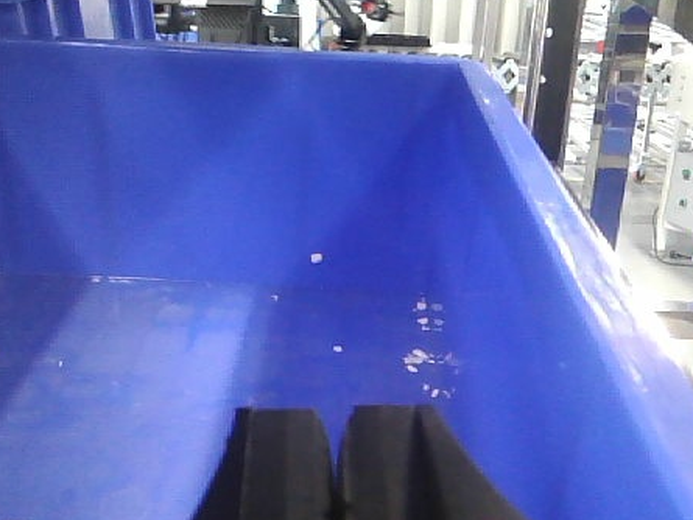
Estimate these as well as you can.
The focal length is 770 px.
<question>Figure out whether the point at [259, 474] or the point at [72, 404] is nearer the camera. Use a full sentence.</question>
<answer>Comparing the point at [72, 404] and the point at [259, 474], the smaller distance from the camera belongs to the point at [259, 474].</answer>
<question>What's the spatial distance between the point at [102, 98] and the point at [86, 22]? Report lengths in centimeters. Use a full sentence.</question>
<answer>The segment joining the point at [102, 98] and the point at [86, 22] has a length of 15 cm.</answer>
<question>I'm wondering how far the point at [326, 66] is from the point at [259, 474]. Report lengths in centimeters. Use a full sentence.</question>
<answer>Between the point at [259, 474] and the point at [326, 66], the distance is 42 cm.</answer>
